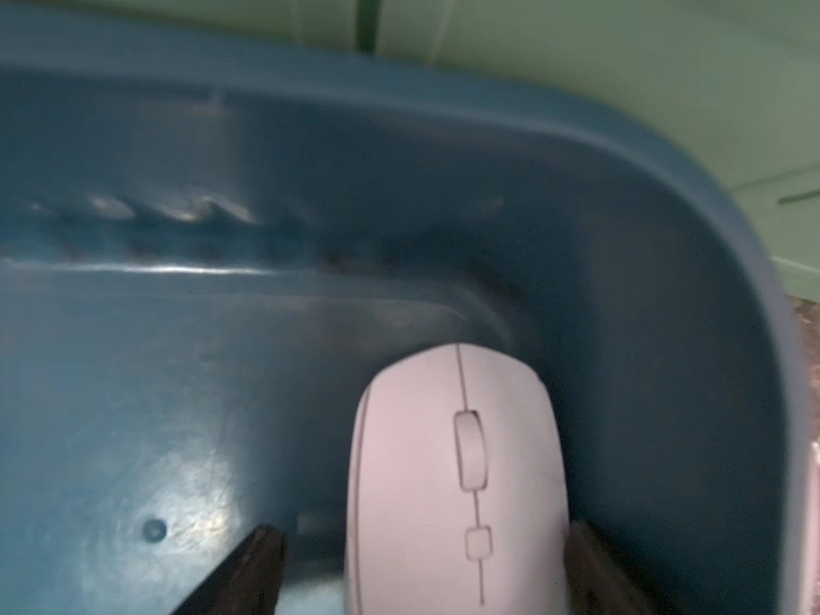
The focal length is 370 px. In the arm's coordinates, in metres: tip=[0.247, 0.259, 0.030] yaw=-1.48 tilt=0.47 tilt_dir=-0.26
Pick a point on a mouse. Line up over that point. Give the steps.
Mouse: at (458, 493)
Where the gripper would land: (421, 547)
Gap right in the picture ≈ 0.008 m
Gap up in the picture ≈ 0.016 m
Picture right, in the arm's axes = (cos(yaw), sin(yaw)) = (cos(-1.48), sin(-1.48)) = (0.091, -0.996)
Picture up, in the arm's axes = (-sin(yaw), cos(yaw)) = (0.996, 0.091)
Move = gap right × picture right + gap up × picture up = 0.008 × (0.091, -0.996) + 0.016 × (0.996, 0.091) = (0.017, -0.007) m
New position = tip + move = (0.247, 0.259) + (0.017, -0.007) = (0.264, 0.252) m
Length of the move = √(0.017² + (-0.007)²) = 0.018 m
Lined up to begin with (within 0.02 m)? 0.018 < 0.02, so yes
